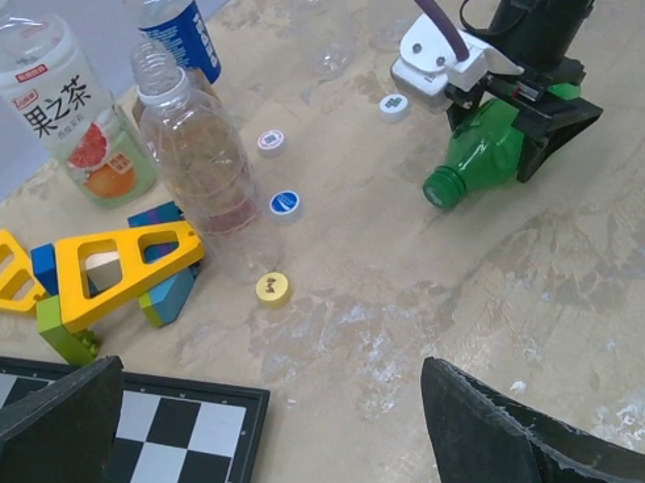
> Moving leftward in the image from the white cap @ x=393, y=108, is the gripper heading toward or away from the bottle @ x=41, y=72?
toward
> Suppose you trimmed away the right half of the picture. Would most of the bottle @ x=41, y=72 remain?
yes
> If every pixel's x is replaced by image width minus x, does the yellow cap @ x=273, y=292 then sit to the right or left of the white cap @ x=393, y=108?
right
